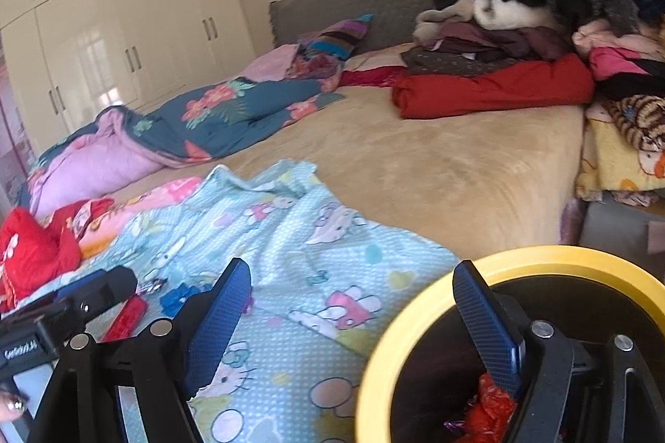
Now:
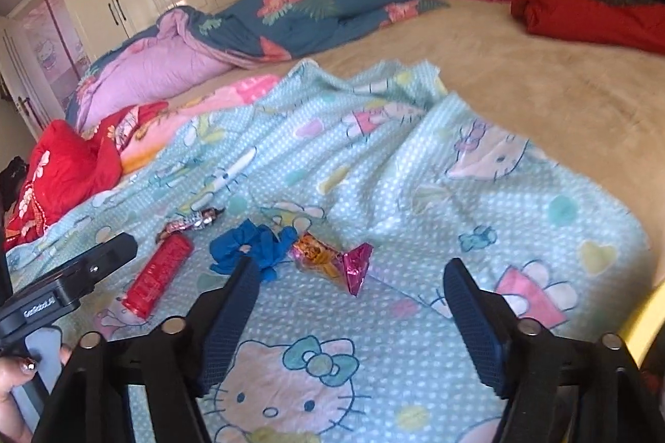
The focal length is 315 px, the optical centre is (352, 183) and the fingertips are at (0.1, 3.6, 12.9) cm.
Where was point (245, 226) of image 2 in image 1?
[182, 287]
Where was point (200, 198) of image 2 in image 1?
[149, 272]
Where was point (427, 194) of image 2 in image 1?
[292, 256]
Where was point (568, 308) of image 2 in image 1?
[374, 311]
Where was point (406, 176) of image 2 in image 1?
[281, 247]
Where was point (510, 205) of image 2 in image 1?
[340, 256]
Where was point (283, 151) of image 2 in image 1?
[205, 237]
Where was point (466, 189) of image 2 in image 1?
[315, 250]
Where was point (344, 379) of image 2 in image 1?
[242, 362]
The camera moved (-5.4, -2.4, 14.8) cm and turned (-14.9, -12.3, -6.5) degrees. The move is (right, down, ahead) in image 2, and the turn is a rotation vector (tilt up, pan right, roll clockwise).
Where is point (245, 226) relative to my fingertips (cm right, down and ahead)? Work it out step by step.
In image 1: (182, 287)
Lens distortion: too large to triangulate
Depth by eye ≈ 25.9 cm
Right of the camera ≈ -9.2 cm
Down from the camera ≈ 3.7 cm
From the fingertips = (right, down, depth) − fingertips = (-9.2, 3.7, 25.9) − (0.1, 3.6, 12.9) = (-9.3, 0.1, 13.0) cm
Between the fingers? no
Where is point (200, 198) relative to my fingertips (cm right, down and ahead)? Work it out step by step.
In image 1: (149, 272)
Lens distortion: too large to triangulate
Depth by eye ≈ 30.7 cm
Right of the camera ≈ -16.1 cm
Down from the camera ≈ 1.6 cm
From the fingertips = (right, down, depth) − fingertips = (-16.1, 1.6, 30.7) − (0.1, 3.6, 12.9) = (-16.2, -2.0, 17.8) cm
Between the fingers? no
